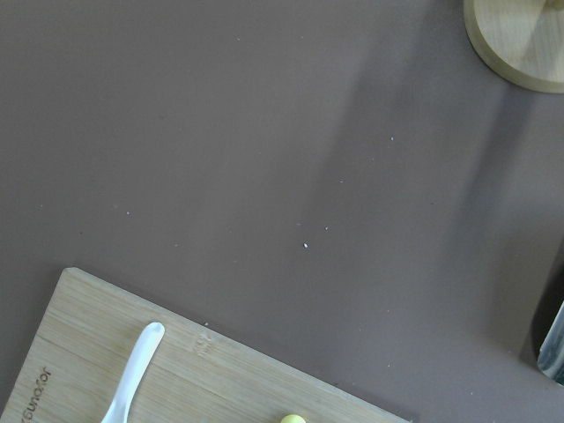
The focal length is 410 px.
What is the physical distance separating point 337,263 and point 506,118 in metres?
0.187

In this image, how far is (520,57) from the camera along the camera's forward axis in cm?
33.4

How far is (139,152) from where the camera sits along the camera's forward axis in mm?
382

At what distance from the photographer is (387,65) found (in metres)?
0.359

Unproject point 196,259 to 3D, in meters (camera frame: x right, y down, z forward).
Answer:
(-0.077, 0.044, 0.365)

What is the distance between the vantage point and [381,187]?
35.0cm

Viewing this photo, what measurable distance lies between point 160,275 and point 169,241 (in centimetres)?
3.1

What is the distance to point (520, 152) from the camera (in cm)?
33.8

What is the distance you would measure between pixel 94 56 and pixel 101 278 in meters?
0.215

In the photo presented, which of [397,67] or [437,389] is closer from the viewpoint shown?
[437,389]

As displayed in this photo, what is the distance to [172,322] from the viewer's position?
1.132ft

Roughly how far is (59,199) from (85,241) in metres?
0.048

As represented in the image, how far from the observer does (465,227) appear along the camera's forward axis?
338mm

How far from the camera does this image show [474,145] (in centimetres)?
34.3

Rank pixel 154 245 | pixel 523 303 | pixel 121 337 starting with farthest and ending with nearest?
1. pixel 154 245
2. pixel 121 337
3. pixel 523 303

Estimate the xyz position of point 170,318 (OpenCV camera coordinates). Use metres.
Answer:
(-0.095, 0.092, 0.346)

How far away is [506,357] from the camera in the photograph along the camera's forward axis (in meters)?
0.324

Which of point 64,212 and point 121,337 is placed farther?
point 64,212

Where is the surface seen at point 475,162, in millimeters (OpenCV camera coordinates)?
(161, -40, 342)

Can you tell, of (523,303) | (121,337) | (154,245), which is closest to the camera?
(523,303)

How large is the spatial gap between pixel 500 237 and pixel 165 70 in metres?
0.332

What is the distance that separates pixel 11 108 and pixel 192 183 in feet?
0.672
